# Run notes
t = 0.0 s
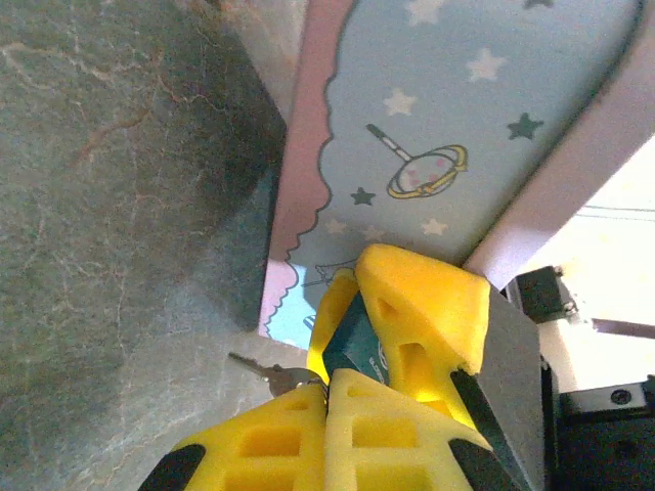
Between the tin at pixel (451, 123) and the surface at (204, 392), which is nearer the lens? tin at pixel (451, 123)
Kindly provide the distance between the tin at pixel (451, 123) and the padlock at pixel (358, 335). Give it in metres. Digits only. 0.057
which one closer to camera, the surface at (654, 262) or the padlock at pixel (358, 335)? padlock at pixel (358, 335)
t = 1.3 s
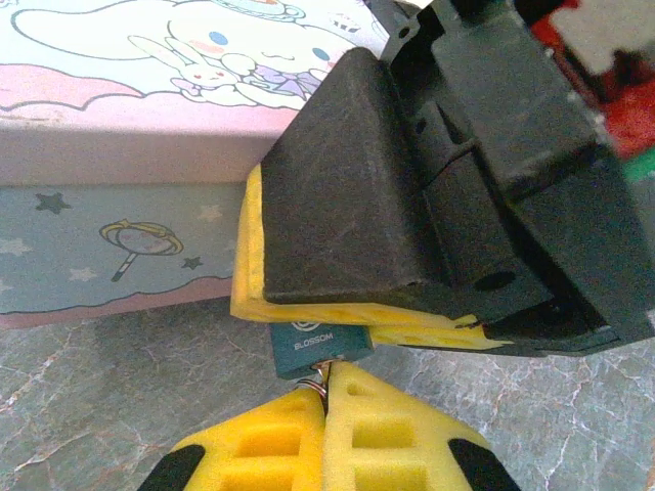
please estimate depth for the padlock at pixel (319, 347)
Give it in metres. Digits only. 0.087
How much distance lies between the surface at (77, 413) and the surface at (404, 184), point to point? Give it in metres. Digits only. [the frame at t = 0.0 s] 0.100
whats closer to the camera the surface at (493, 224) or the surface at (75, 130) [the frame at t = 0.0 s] surface at (75, 130)
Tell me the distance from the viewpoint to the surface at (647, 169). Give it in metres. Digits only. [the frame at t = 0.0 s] 0.653
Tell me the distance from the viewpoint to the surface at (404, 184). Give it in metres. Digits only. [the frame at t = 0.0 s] 0.107
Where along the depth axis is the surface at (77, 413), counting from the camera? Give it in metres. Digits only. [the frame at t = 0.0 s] 0.098
